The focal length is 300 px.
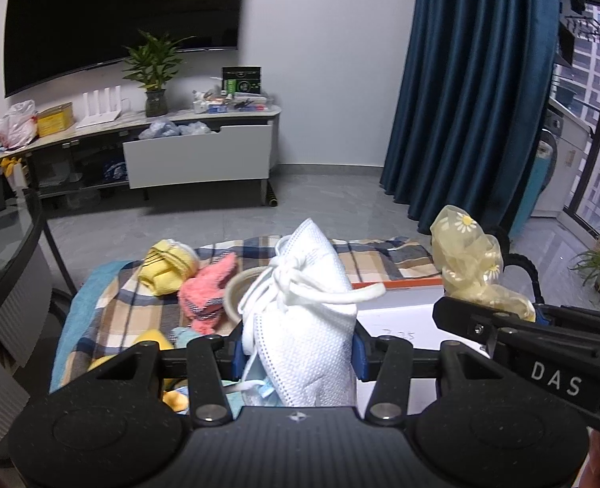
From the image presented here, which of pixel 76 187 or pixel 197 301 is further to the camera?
pixel 76 187

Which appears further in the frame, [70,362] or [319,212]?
[319,212]

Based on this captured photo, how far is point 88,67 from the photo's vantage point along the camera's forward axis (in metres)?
0.843

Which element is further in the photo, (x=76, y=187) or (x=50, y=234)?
(x=76, y=187)

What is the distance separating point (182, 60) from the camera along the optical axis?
3.294ft

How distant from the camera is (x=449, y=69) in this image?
849 millimetres

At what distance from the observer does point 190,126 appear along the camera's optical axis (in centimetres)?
90.4

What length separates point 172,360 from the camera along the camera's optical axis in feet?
0.294

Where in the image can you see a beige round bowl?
[238, 295]

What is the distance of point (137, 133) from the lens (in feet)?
2.966

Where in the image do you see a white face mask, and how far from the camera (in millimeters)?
(305, 315), 114 millimeters

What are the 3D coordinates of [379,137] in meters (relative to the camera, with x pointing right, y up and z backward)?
(0.402, 0.542, -1.402)

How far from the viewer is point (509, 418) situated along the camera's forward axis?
0.149 feet

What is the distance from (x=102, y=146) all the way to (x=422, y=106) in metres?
1.280

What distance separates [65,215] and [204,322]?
4.175 feet

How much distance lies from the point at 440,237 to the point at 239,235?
91.2 cm

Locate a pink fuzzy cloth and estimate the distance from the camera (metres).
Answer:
[210, 291], 0.287 metres

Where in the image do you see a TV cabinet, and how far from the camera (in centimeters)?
(198, 152), 93.0 centimeters

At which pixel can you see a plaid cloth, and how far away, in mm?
(114, 311), 286 mm

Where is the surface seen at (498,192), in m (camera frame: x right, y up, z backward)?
(0.588, 0.160, -0.731)

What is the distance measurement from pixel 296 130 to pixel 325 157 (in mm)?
209

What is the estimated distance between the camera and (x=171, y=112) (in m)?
1.009
